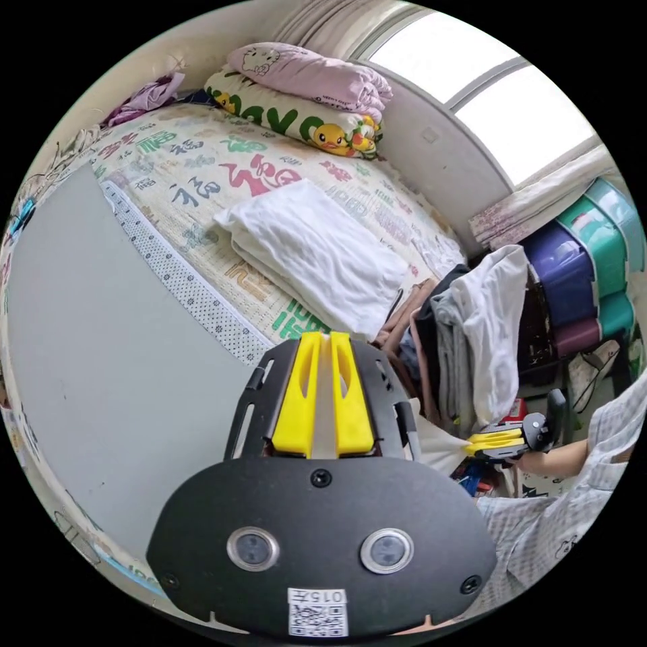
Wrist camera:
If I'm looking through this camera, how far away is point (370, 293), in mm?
Approximately 294 mm.
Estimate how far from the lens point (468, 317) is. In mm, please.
The camera is 164 mm from point (468, 317).
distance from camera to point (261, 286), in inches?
Estimated at 9.7 in.
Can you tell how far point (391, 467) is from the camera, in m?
It's 0.047 m away.
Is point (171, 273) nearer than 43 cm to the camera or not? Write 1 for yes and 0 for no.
1
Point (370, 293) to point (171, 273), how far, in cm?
My estimate is 29.1 cm.
